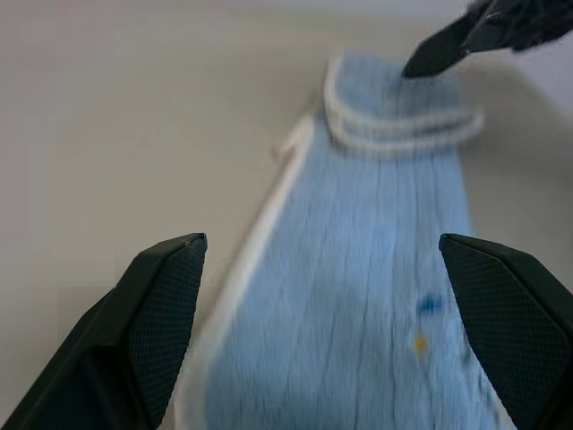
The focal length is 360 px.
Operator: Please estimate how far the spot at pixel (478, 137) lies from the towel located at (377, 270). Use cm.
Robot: roughly 16.1 centimeters
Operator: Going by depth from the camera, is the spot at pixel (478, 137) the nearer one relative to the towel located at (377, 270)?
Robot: no
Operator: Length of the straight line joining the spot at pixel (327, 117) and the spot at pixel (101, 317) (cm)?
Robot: roughly 22.4 centimeters
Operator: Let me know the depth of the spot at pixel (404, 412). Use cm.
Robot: roughly 12.4 centimeters
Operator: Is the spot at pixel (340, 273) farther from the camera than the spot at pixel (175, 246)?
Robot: yes
